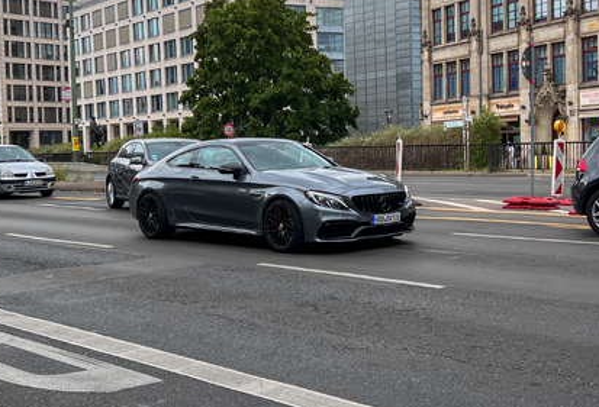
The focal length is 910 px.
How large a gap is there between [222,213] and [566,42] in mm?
39750

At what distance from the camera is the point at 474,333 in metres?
6.34

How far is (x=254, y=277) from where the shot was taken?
919cm

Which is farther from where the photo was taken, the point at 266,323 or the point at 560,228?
the point at 560,228

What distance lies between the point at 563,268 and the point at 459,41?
157 feet

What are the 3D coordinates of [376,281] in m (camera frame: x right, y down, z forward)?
(0.73, 0.74, 8.72)

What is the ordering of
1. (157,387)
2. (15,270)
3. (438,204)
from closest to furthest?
1. (157,387)
2. (15,270)
3. (438,204)

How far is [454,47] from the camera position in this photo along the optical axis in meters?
55.7

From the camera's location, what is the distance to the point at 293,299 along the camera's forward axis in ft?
25.9

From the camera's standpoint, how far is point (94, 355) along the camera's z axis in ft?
19.4

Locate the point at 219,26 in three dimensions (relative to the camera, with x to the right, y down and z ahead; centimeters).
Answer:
(-452, -1003, 5152)

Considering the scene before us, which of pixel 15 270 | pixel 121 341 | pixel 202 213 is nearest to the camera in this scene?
pixel 121 341

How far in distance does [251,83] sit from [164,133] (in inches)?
409

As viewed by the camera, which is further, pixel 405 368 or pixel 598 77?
pixel 598 77

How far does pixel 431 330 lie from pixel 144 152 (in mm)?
13986

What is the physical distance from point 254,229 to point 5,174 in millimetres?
15271

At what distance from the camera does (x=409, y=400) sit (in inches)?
187

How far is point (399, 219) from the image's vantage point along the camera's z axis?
11.1m

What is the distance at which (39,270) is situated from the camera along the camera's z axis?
10.2m

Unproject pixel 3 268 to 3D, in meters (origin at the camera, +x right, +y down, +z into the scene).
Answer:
(-3.36, 0.74, 10.42)

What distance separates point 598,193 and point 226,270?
5.37 metres

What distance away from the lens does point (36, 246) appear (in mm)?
12537

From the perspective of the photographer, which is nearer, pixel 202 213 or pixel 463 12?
pixel 202 213
